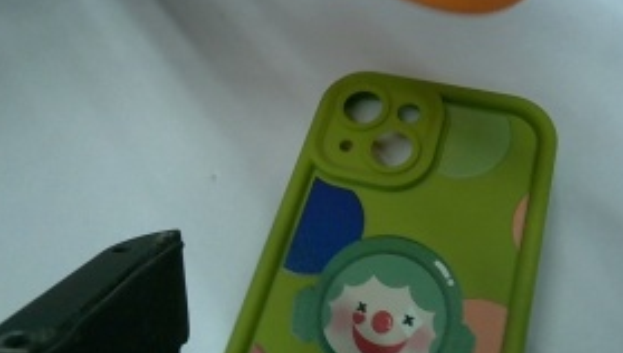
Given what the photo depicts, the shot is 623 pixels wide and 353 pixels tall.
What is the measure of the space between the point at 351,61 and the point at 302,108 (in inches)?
1.02

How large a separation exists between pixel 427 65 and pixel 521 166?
0.06 meters

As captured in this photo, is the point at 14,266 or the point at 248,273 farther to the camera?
the point at 14,266

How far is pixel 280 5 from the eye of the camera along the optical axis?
7.95 inches

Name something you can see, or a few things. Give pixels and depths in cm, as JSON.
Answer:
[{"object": "green phone case", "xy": [403, 311], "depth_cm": 12.5}]

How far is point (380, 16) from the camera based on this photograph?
188mm

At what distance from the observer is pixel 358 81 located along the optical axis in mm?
160

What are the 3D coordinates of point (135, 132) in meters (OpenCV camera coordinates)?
(-0.063, -0.015, 0.188)

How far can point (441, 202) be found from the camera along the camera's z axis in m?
0.14

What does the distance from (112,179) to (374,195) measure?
0.313 ft

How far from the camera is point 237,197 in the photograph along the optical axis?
166 mm

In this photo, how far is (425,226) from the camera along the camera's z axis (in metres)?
0.14

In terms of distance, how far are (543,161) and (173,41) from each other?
0.15 meters

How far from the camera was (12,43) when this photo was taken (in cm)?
22.4

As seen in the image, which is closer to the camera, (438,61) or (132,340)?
(132,340)

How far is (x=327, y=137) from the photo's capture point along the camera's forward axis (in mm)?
155

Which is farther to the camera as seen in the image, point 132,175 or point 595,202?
point 132,175

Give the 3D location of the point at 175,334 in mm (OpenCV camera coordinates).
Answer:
(-22, 26, 81)
